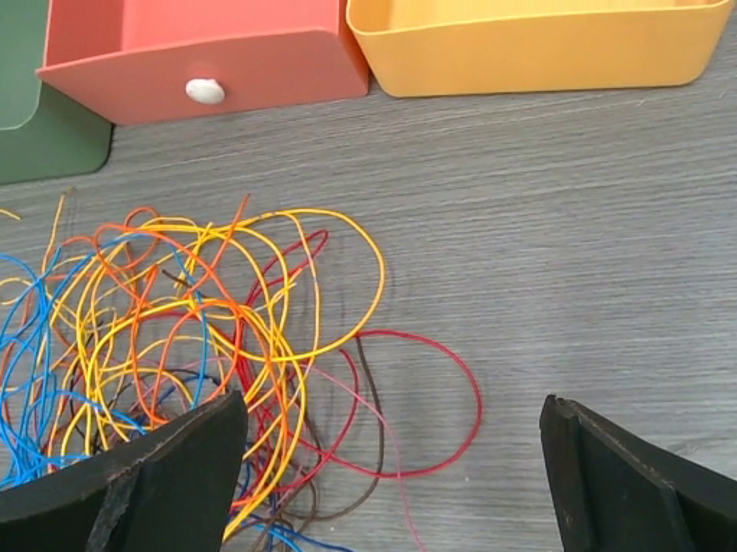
Operator: When the green tray at pixel (9, 128) is dragged toward the photo's centre, which side of it leads, left or right?
Robot: right
Operator: If the camera pans steadily, which direction, right or left, makes the green tray at pixel (9, 128) drop out of view soonest?
Robot: right
